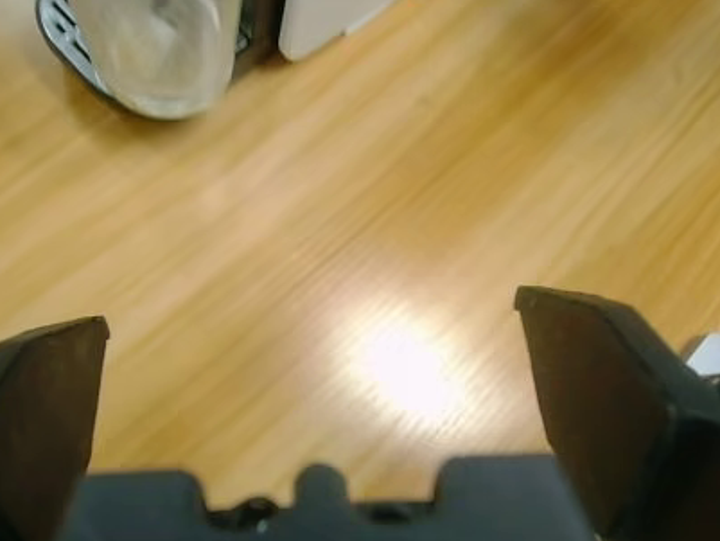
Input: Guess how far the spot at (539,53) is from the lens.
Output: about 14.5 inches
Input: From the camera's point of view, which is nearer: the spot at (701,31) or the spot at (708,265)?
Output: the spot at (708,265)
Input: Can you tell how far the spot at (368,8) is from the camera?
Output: about 12.8 inches
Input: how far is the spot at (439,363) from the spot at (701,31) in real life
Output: about 12.2 inches
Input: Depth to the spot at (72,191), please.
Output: about 10.1 inches
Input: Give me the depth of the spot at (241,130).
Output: about 11.6 inches
